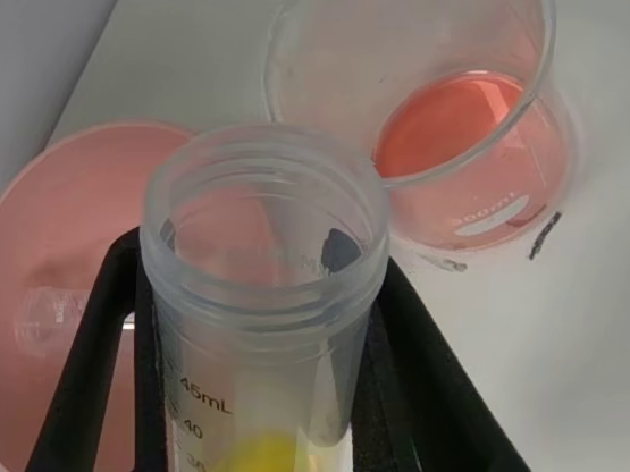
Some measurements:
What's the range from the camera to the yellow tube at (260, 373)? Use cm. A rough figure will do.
Roughly 10 centimeters.

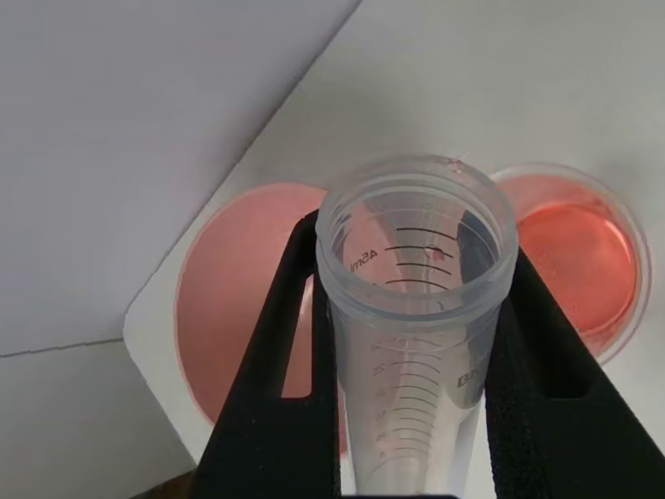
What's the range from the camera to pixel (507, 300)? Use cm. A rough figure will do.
Roughly 10 centimeters.

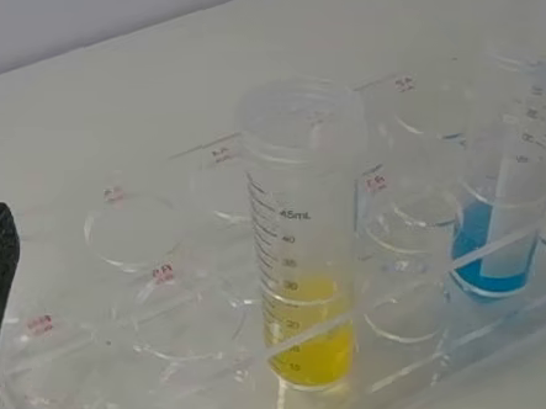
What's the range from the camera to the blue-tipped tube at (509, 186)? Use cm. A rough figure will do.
Roughly 24 centimeters.

